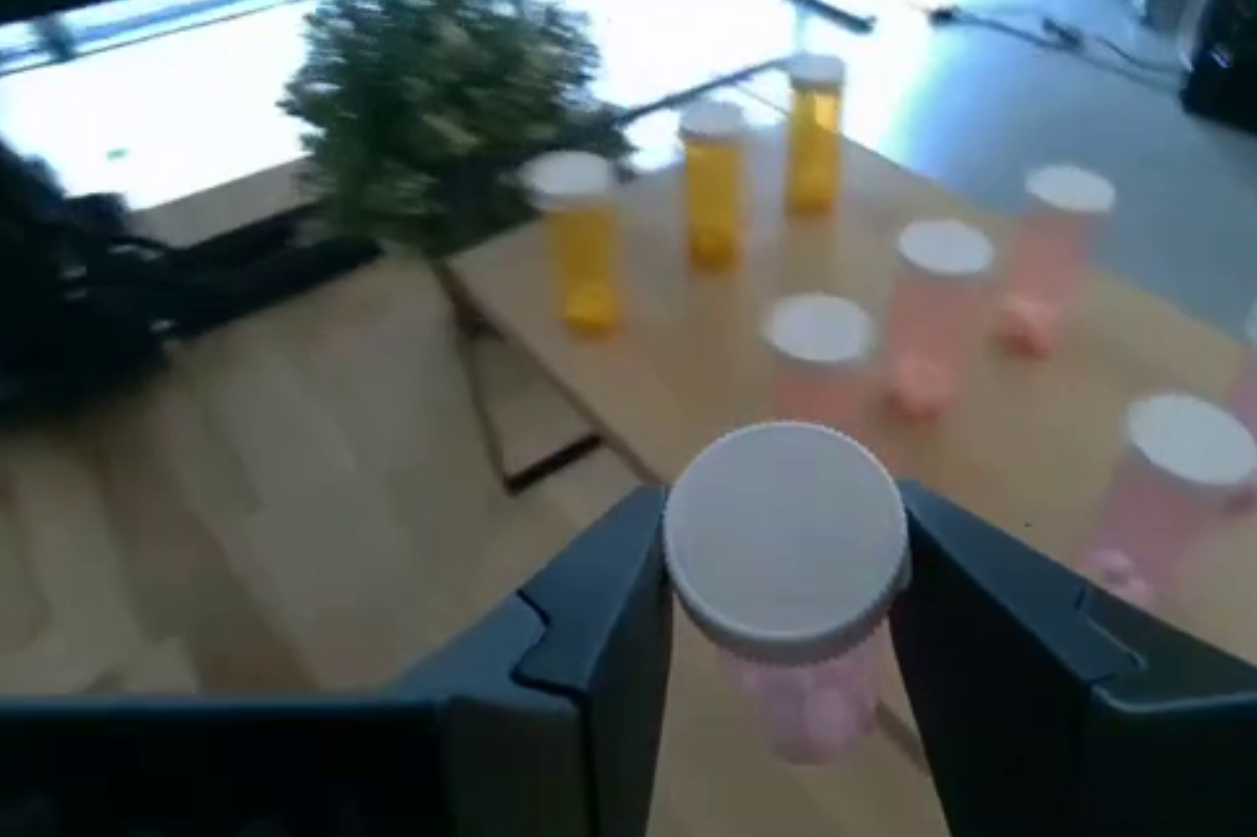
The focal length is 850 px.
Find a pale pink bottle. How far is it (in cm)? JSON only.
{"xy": [786, 512], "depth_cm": 9.0}
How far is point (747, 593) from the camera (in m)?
0.084
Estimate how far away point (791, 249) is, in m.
0.344
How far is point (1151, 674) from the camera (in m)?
0.060
